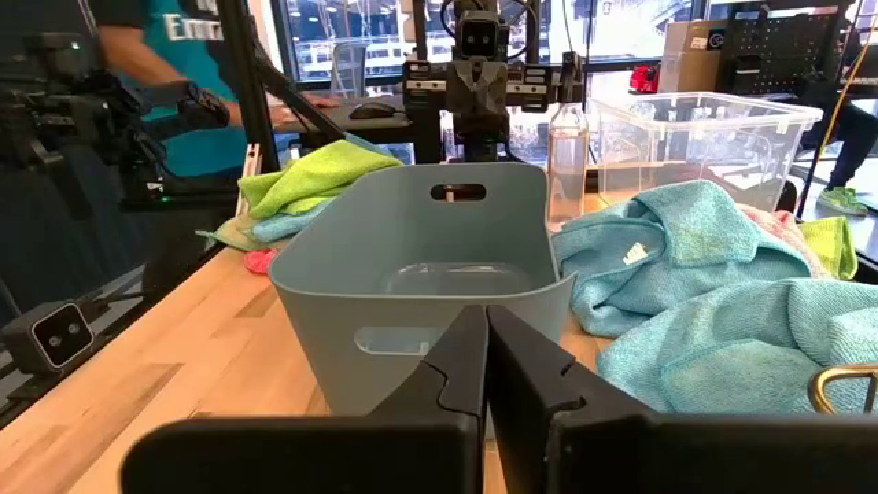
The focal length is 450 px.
<question>State whether the white tag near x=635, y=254 appears to the left or right of the gripper in the photo. Return JSON.</question>
<answer>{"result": "right"}</answer>
<question>Which way along the left-right axis of the frame is the light-blue microfiber cloth towel near x=668, y=246 from the hand? Return JSON.</question>
<answer>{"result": "right"}</answer>
<question>Determine whether a 0.7m forward translation of the gripper moves the fingertips beyond the point level with the white tag. Return JSON.</question>
<answer>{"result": true}</answer>
